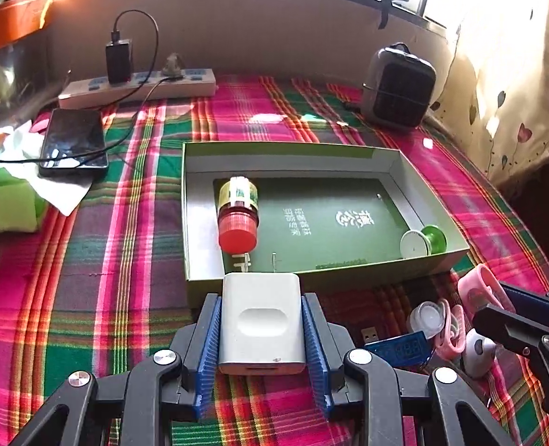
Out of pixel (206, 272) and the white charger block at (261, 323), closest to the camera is the white charger block at (261, 323).
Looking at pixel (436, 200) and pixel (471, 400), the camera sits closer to pixel (471, 400).
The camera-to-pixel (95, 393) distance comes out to 58 millimeters.
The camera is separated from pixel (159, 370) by 69 millimeters.
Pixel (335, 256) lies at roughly 229 millimeters from the camera.
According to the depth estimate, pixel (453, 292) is 225 millimeters from the camera.
